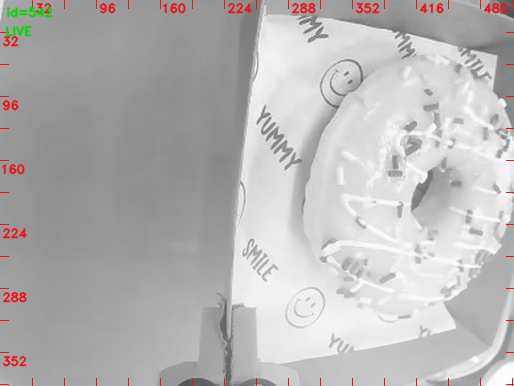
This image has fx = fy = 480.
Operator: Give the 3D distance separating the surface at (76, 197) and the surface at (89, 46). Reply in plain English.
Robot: ~5.7 in
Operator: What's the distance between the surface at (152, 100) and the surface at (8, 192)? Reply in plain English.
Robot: The distance is about 6.5 in.
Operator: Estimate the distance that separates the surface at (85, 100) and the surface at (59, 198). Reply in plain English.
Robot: Estimated: 3.8 in.
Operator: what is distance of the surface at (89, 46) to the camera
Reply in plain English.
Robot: Close to 16.4 in.
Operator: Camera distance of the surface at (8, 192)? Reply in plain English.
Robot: I'd estimate 16.2 in.
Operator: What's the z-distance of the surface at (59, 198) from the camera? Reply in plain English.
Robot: It's about 16.8 in away.
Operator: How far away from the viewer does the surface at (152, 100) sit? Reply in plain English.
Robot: About 17.4 in from the camera.
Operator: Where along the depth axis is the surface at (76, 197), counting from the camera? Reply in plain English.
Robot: 17.0 in.
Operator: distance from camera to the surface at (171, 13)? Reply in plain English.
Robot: Somewhere near 17.1 in.
